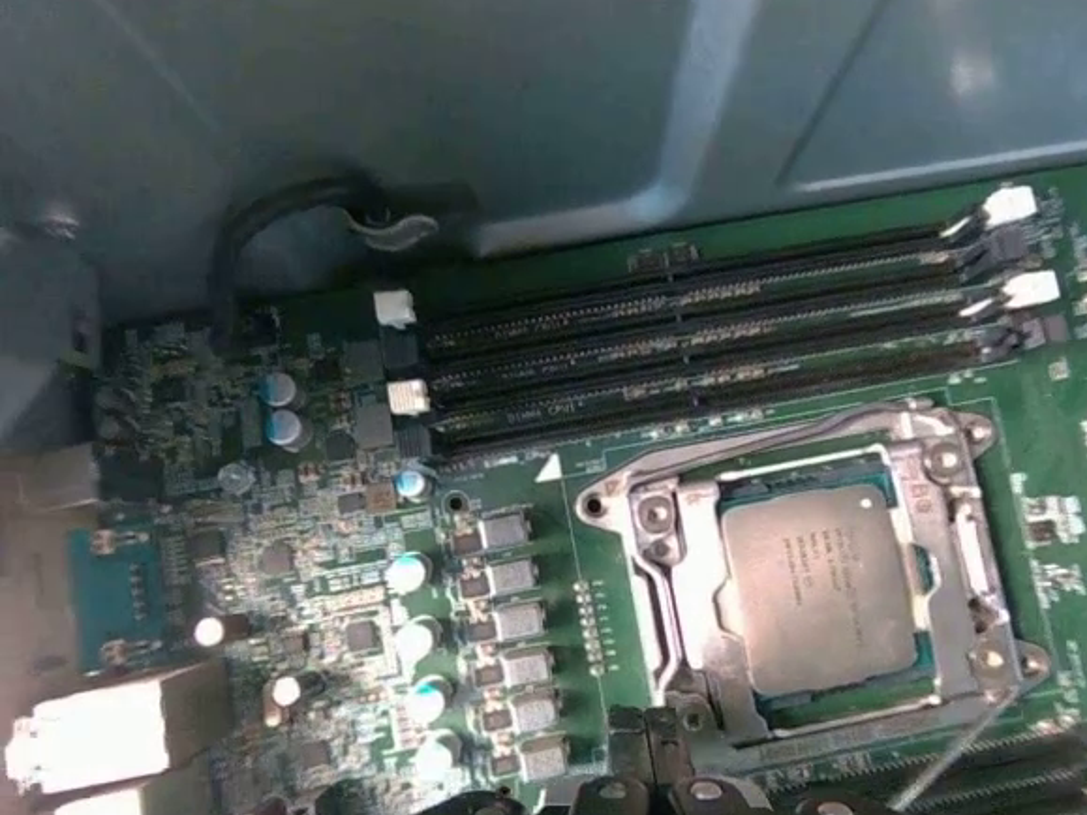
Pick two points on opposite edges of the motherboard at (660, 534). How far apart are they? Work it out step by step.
Real size ≈ 12.3 cm
Opposite edges: (615, 242), (695, 758)
Apparent size = sqrt((695 - 615)^2 + (758 - 242)^2) = 522 px
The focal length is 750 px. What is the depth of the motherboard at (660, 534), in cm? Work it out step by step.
Distance = focal length * real size / apparent size = 750 * 12.3 / 522 = 17.7 cm
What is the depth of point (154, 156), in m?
0.121
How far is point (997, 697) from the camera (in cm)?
17.0
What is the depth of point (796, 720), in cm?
17.0
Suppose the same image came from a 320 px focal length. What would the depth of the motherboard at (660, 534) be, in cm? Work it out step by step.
Distance = focal length * real size / apparent size = 320 * 12.3 / 522 = 7.5 cm
